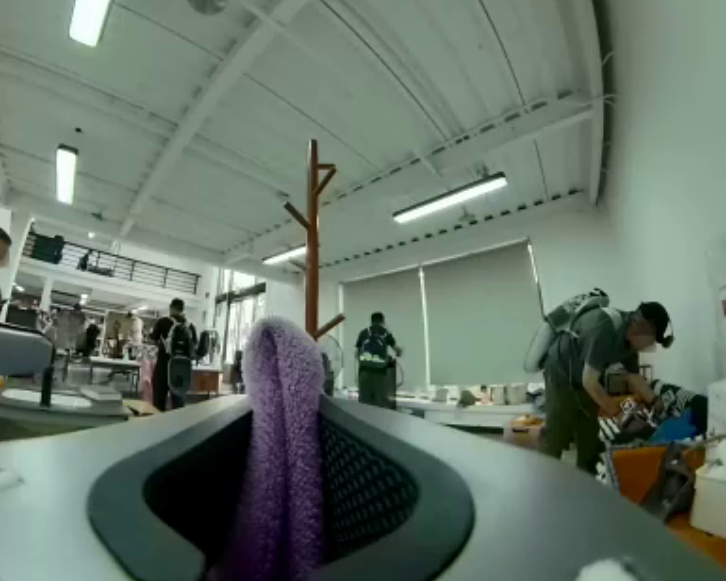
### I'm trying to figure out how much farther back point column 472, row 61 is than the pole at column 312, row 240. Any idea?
0.89 m.

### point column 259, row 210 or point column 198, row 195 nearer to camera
Point column 198, row 195.

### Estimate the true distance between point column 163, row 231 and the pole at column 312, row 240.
4.14 m.

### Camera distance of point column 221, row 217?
3.42 m.

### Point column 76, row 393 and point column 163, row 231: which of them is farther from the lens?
Point column 163, row 231.

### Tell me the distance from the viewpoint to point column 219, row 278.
4.96 m.

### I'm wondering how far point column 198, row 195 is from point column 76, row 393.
2.53 m.

